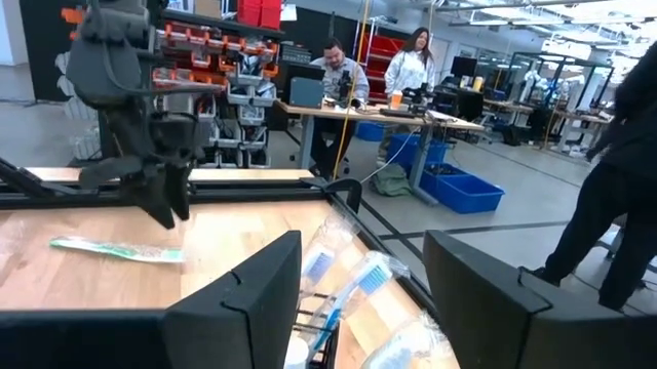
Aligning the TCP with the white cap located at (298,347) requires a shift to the left.
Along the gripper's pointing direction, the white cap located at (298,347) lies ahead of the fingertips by 9 cm.
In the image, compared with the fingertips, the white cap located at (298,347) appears lower.
